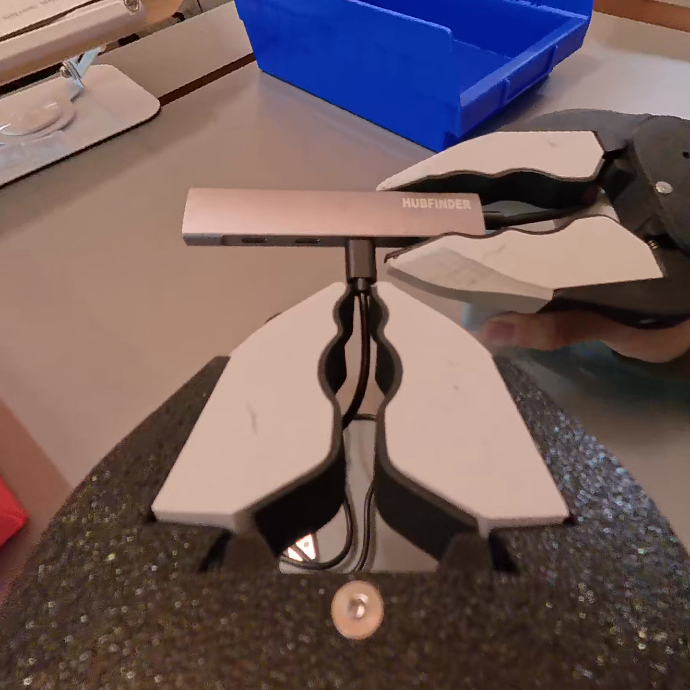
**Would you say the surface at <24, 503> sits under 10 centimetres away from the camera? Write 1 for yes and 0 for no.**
0

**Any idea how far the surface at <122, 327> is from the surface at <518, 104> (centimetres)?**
40.3 centimetres

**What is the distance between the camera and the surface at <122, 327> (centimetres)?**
29.0 centimetres

